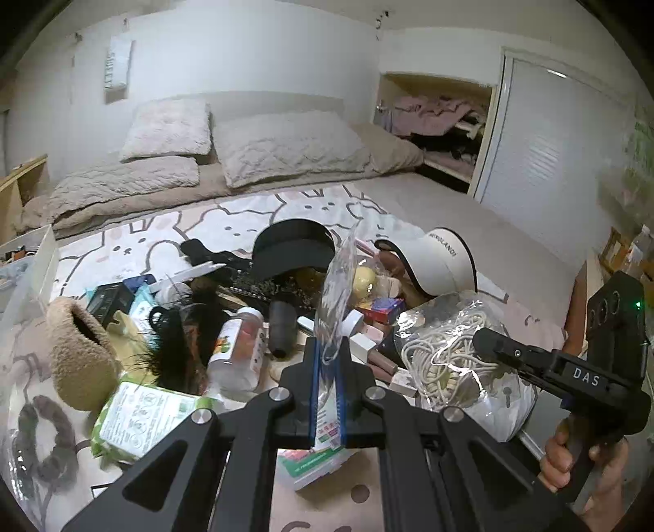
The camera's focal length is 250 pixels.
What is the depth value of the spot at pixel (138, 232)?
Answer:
589 mm.
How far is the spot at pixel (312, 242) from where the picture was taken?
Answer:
437 mm.
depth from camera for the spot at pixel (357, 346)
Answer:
371 mm.
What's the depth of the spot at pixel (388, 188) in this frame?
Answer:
995 mm.
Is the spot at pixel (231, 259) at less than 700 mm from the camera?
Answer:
Yes.
